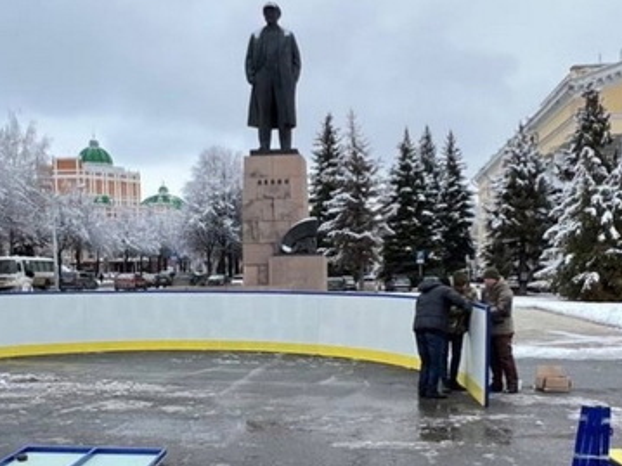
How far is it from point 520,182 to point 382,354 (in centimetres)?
3717

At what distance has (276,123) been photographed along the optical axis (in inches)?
829

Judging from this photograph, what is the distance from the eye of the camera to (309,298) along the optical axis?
54.4ft

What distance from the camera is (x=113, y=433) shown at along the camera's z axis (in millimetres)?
8377

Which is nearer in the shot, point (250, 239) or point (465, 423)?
point (465, 423)

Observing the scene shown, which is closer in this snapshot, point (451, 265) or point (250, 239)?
point (250, 239)

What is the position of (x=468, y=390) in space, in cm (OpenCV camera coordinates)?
(229, 229, 1096)

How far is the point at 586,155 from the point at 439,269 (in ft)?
48.6

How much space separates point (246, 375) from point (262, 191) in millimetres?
8262

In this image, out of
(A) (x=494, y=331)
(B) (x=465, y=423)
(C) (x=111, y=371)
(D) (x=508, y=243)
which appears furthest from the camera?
(D) (x=508, y=243)

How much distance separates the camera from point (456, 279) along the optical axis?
10799 millimetres

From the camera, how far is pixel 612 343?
736 inches

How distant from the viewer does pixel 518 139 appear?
5071cm

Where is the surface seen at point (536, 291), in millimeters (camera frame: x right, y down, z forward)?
(14358, 3815, 48854)

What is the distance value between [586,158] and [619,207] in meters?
3.76

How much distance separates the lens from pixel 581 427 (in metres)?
6.05

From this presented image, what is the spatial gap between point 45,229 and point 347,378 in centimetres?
4660

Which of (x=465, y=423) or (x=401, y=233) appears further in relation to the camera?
(x=401, y=233)

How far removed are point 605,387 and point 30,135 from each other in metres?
48.4

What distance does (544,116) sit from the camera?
72.9 meters

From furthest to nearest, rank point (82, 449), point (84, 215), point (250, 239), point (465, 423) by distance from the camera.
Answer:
point (84, 215), point (250, 239), point (465, 423), point (82, 449)

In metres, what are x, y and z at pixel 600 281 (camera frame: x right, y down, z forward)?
(12.85, 2.20, 34.12)

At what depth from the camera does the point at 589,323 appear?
2534 cm
